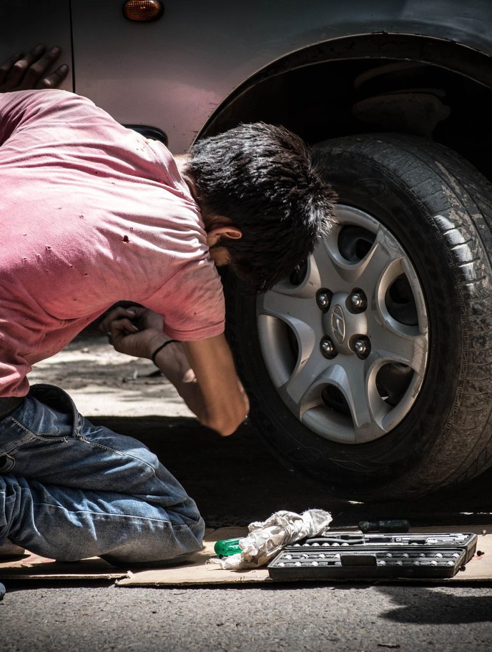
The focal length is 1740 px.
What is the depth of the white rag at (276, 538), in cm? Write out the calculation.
Edges: (218, 566), (324, 510)
Real size across the line of sight ≈ 30.0 cm
Size in the image = √((324 − 218)² + (566 − 510)²) = 120 px
Distance = focal length × real size / size in the image = 1740 × 30.0 / 120 = 435.0 cm
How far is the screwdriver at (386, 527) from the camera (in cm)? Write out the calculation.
Edges: (358, 527), (409, 526)
Real size across the line of sight ≈ 13.5 cm
Size in the image = √((409 − 358)² + (527 − 526)²) = 51 px
Distance = focal length × real size / size in the image = 1740 × 13.5 / 51 = 460.6 cm
